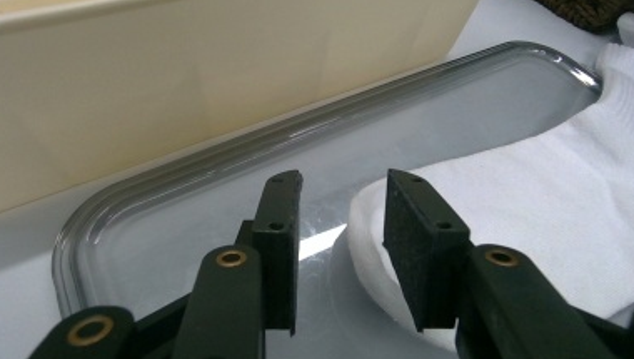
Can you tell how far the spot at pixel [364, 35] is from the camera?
17 cm

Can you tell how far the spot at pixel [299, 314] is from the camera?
13 cm

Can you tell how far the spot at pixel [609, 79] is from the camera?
22 cm

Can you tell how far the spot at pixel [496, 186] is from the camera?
17 cm

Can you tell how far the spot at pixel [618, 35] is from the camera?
27 cm

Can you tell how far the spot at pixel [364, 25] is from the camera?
16 cm

